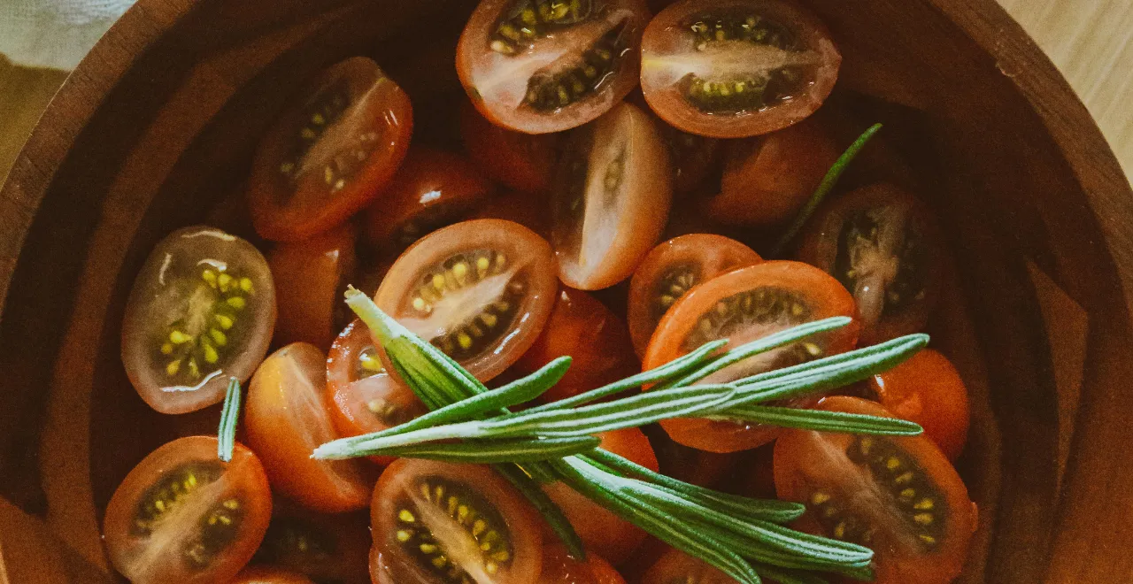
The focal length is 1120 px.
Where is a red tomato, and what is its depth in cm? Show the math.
Location: (743, 325)
Edge pixels: (660, 422), (821, 271)
Apparent size = √((821 − 660)² + (422 − 271)²) = 221 px
Real size ≈ 3.1 cm
Distance from the camera = focal length × real size / apparent size = 1120 × 3.1 / 221 = 15.7 cm
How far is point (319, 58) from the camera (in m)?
0.165
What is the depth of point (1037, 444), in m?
0.160
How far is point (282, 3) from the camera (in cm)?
15.5
